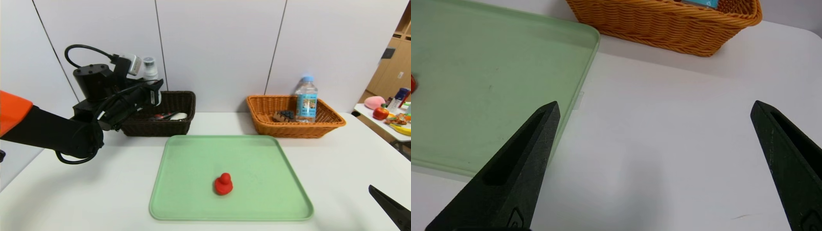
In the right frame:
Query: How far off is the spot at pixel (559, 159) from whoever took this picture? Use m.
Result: 0.261 m
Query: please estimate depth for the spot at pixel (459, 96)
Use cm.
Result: 30.1 cm
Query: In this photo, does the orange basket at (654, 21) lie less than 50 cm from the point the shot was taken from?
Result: yes
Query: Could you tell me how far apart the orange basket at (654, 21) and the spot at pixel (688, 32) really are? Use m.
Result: 0.052 m
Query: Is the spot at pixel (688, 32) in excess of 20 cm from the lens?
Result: yes
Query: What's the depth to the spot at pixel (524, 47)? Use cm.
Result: 36.7 cm
